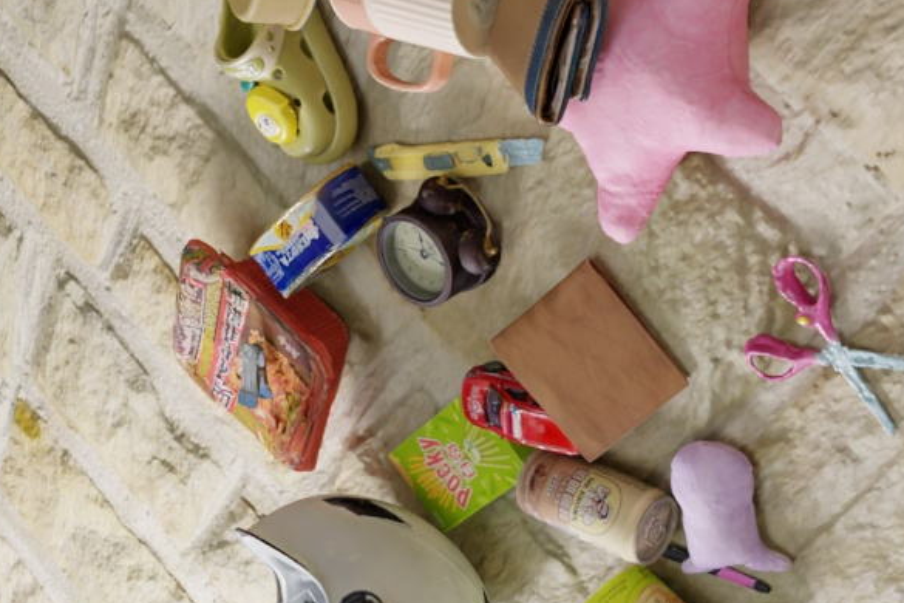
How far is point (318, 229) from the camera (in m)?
1.10
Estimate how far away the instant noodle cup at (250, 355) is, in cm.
124.0
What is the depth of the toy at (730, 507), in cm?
100.1
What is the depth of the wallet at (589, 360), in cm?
100.5
